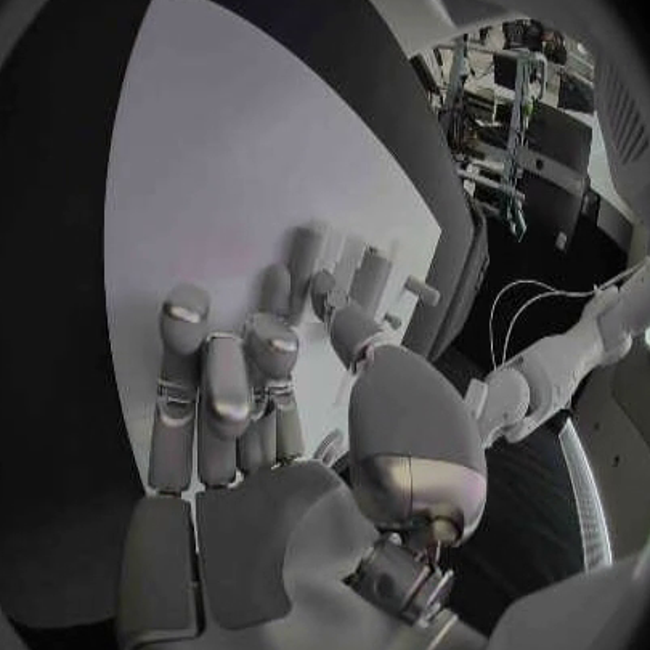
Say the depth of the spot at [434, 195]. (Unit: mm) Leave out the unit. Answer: 248
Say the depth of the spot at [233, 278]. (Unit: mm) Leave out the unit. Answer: 106
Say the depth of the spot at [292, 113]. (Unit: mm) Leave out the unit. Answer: 90
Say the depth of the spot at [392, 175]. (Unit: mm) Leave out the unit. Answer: 164
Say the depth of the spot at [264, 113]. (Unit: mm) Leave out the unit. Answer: 81
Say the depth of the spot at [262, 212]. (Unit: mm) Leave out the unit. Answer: 103
